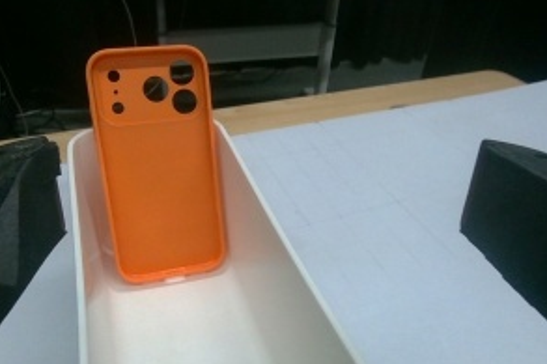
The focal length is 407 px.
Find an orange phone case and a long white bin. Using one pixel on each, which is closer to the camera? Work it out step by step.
Orange phone case: at (157, 167), depth ≈ 27.4 cm
Long white bin: at (295, 271), depth ≈ 18.3 cm
Compare the depths: 18.3 < 27.4
Closer: long white bin
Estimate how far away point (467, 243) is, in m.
0.326
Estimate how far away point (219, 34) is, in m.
1.747
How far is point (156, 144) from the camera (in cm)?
27.1
